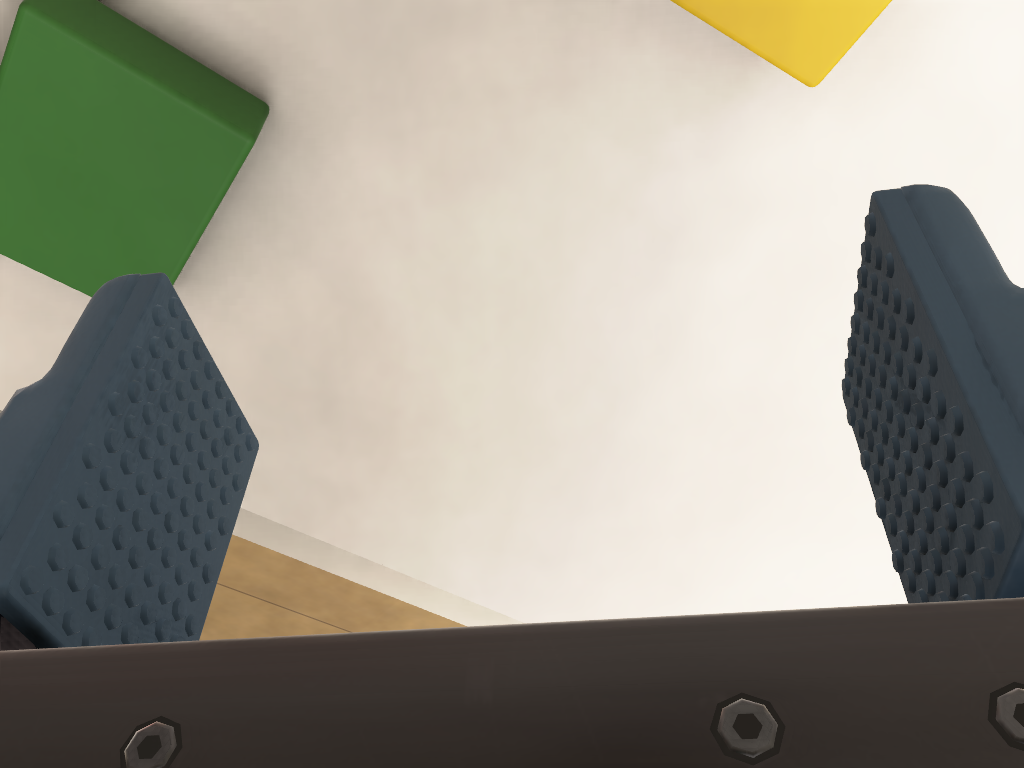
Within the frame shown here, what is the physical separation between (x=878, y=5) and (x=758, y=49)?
0.024 meters

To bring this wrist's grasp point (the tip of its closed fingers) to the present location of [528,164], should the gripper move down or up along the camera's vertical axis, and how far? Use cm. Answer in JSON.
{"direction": "up", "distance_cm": 5.0}

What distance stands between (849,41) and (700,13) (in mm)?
32

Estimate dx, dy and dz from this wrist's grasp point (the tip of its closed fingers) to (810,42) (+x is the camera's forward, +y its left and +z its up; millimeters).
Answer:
(52, -61, 64)

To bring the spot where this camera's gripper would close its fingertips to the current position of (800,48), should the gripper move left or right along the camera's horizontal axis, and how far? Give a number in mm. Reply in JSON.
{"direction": "right", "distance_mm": 59}

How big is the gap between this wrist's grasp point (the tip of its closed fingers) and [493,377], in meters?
0.158

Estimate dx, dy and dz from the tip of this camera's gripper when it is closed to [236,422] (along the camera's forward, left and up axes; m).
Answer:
(0.011, 0.046, -0.013)

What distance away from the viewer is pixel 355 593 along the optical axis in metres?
2.007

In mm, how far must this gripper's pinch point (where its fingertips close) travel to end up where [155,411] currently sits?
52

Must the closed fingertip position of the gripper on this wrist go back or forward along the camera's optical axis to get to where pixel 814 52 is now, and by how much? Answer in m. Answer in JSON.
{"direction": "forward", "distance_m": 0.054}

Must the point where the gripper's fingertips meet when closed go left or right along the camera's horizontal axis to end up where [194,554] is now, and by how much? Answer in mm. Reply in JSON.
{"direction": "left", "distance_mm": 46}

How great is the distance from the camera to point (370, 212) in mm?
245

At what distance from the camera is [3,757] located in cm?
6.7

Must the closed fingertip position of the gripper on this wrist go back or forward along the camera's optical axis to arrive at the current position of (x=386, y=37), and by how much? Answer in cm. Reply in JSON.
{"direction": "forward", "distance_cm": 7.8}

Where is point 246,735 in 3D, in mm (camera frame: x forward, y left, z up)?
(65, 20, -26)

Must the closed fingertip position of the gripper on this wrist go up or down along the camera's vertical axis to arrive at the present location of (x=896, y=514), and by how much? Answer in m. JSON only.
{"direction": "down", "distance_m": 0.024}

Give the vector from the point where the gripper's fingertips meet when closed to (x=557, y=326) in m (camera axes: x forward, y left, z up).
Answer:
(0.141, -0.013, 0.010)

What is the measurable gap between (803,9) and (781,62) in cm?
1.1

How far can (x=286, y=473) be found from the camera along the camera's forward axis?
1.080ft

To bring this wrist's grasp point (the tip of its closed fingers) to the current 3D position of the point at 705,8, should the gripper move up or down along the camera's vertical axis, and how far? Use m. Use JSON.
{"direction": "up", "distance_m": 0.069}
